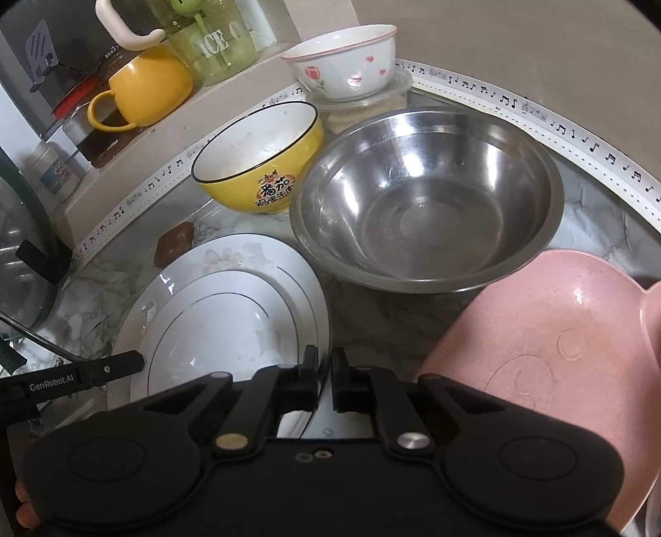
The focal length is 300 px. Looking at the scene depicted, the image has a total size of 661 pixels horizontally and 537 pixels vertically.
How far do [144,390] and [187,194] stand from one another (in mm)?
230

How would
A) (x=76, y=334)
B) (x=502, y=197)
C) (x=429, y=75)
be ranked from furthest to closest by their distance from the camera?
(x=76, y=334) > (x=429, y=75) > (x=502, y=197)

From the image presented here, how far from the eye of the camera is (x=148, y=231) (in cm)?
33.0

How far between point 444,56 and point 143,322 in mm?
354

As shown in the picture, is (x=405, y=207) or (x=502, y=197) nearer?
(x=502, y=197)

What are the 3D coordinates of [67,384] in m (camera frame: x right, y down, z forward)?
(-0.159, 0.064, 0.134)

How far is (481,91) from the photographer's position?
0.675 feet

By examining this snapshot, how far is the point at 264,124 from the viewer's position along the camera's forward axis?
11.79 inches

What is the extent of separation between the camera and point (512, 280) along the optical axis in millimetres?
147

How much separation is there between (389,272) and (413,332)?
1.92 inches

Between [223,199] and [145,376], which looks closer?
[145,376]

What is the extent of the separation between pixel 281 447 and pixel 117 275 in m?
0.391

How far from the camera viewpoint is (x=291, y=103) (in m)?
0.274

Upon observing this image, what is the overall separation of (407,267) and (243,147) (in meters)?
0.222

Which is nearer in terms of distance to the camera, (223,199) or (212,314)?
(212,314)

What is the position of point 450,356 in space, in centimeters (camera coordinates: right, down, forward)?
(6.4, 3.8, 14.5)

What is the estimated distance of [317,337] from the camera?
6.59 inches

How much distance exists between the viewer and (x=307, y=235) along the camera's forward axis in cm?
18.9

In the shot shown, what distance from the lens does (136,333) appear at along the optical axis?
0.710ft

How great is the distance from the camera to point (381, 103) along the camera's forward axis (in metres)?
0.245

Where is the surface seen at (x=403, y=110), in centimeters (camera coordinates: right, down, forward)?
(6.8, -14.9, 23.3)

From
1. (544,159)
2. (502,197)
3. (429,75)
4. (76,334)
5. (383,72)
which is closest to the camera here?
(544,159)

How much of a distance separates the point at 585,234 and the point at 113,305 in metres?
0.491
